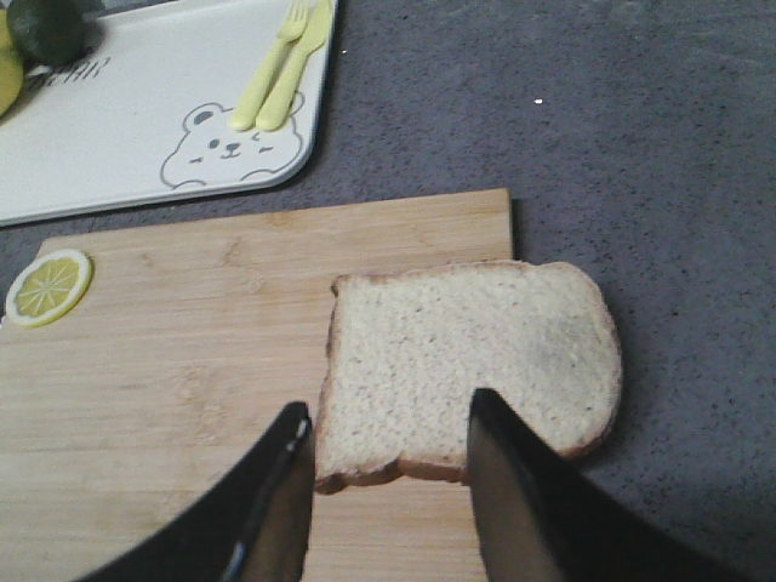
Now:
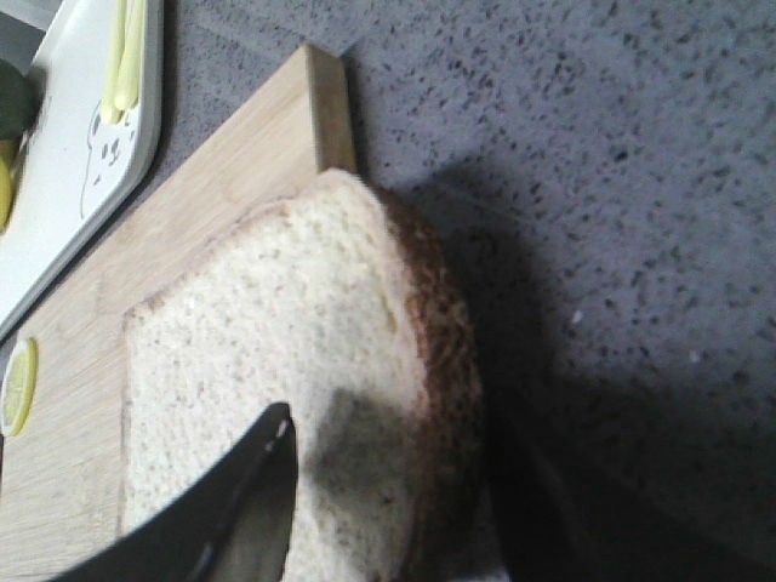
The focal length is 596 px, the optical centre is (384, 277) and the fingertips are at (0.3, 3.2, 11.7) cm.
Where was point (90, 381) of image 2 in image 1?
[206, 309]
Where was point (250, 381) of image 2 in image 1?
[485, 342]
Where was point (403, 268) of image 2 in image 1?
[611, 317]
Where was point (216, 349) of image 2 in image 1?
[453, 320]
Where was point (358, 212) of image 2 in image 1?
[580, 286]
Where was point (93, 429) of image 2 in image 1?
[210, 345]
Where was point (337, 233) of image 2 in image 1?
[564, 291]
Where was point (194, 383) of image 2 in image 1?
[425, 333]
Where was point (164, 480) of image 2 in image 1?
[385, 381]
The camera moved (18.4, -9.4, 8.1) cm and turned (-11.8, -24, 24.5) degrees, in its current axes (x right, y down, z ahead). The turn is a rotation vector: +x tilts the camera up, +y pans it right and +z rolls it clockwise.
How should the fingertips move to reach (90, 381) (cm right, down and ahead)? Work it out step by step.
In image 1: (206, 309)
Lens distortion: small
Without the rotation = (206, 309) rotated by (11.8, 24, -24.5) degrees = (457, 205)
Shift in x = 457 − 90 = 367 px
Pixels from centre = 457 − 384 = 73 px
Depth = (focal length × move right − pixels from centre × move ahead) ÷ shift = (596 × 18.4 − 73 × 8.1) ÷ 367 = (10966.4 − 591.3) ÷ 367 = 10375.1 ÷ 367 = 28.3 cm
Right of the camera ≈ -13.8 cm
Down from the camera ≈ 4.9 cm
From the fingertips = (right, down, depth) − fingertips = (-13.8, 4.9, 28.3) − (0.3, 3.2, 11.7) = (-14.1, 1.7, 16.6) cm
Between the fingers? no
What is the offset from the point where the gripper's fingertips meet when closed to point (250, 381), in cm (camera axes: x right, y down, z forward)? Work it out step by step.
In image 1: (485, 342)
Lens distortion: small
Without the rotation = (485, 342) rotated by (11.8, 24, -24.5) degrees = (768, 103)
Shift in x = 768 − 250 = 518 px
Pixels from centre = 768 − 384 = 384 px
Depth = (focal length × move right − pixels from centre × move ahead) ÷ shift = (596 × 18.4 − 384 × 8.1) ÷ 518 = (10966.4 − 3110.4) ÷ 518 = 7856 ÷ 518 = 15.2 cm
Right of the camera = (x − centre x) × depth ÷ focal length = (250 − 384) × 15.2 ÷ 596 = -3.4 cm
Down from the camera = (y − centre y) × depth ÷ focal length = (381 − 277) × 15.2 ÷ 596 = 2.7 cm
From the fingertips = (right, down, depth) − fingertips = (-3.4, 2.7, 15.2) − (0.3, 3.2, 11.7) = (-3.7, -0.5, 3.5) cm
Between the fingers? no
